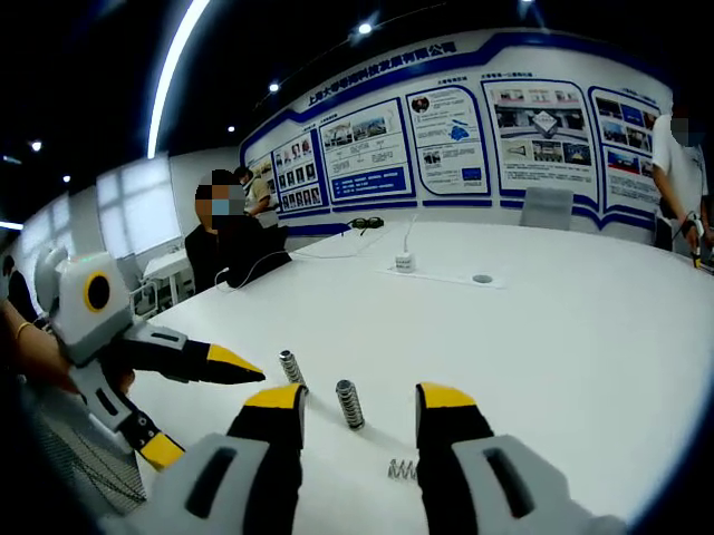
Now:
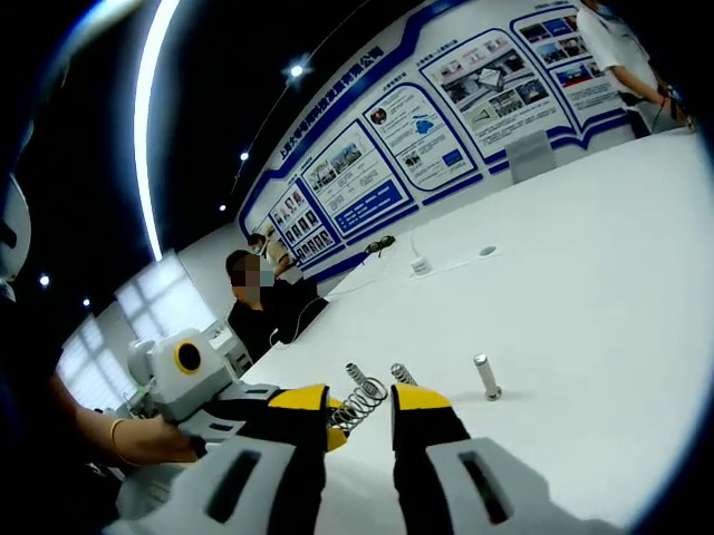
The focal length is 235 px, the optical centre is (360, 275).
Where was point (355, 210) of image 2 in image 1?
[355, 181]
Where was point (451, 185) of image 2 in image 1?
[458, 198]
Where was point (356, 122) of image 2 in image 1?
[396, 100]
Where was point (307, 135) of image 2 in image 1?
[343, 92]
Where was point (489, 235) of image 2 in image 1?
[487, 263]
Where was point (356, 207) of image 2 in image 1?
[357, 179]
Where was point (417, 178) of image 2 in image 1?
[428, 178]
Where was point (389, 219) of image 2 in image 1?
[384, 203]
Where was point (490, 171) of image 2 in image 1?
[501, 202]
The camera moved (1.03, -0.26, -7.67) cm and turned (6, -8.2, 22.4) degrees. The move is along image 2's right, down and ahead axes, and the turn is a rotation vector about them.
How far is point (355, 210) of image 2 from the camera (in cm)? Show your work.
Match in image 1: (355, 181)
Lens distortion: small
With the camera's turn undone = (355, 181) rotated by (-6, 8.2, -22.4) degrees = (358, 210)
Shift in x = 358 - 355 = 3 px, too small to triangulate
Depth ≈ 275.4 cm
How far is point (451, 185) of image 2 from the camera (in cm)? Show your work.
Match in image 1: (458, 198)
Lens distortion: too large to triangulate
Depth ≈ 198.5 cm
